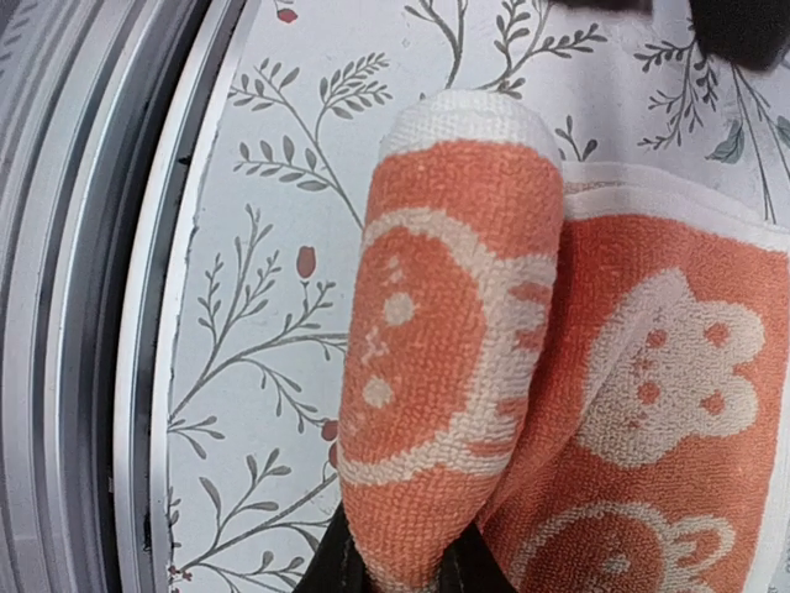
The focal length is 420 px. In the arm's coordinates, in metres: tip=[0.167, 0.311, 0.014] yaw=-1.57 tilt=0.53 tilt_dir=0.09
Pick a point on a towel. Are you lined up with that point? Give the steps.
Towel: pixel (565, 379)
Where the gripper would land: (404, 492)
Offset right in the image ≈ 0.038 m
Offset up in the image ≈ 0.032 m
Image right, in the arm's axes = (cos(yaw), sin(yaw)) = (cos(-1.57), sin(-1.57)) = (0.001, -1.000)
Image up, in the arm's axes = (-sin(yaw), cos(yaw)) = (1.000, 0.001)
Move = offset right * image right + offset up * image up = 0.038 * (0.001, -1.000) + 0.032 * (1.000, 0.001) = (0.032, -0.038) m
New position = tip + move = (0.167, 0.311) + (0.032, -0.038) = (0.199, 0.273) m
Distance to move = sqrt(0.032^2 + (-0.038)^2) = 0.050 m
Lined up (within 0.02 m)? 0.050 >= 0.02, so no
